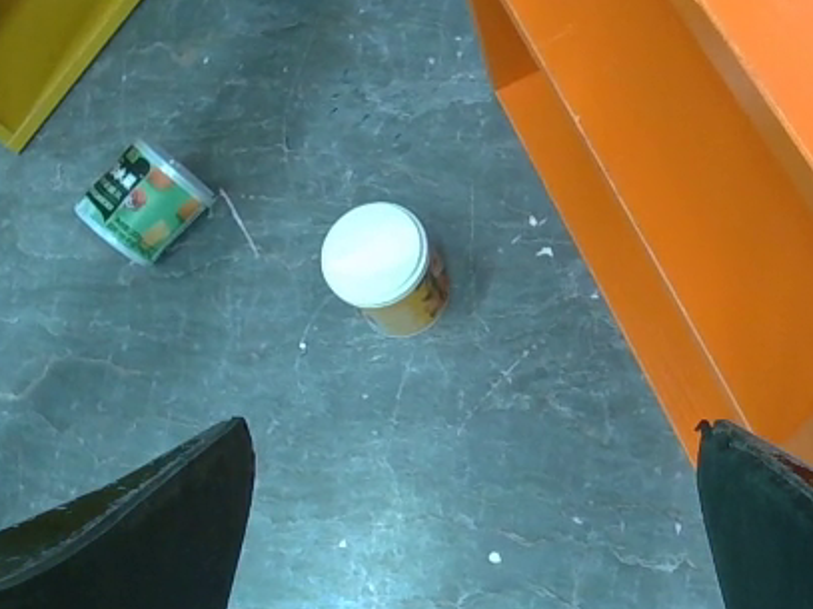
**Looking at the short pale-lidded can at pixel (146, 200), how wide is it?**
About 72 millimetres.

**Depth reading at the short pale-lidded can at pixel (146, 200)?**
529 millimetres, roughly.

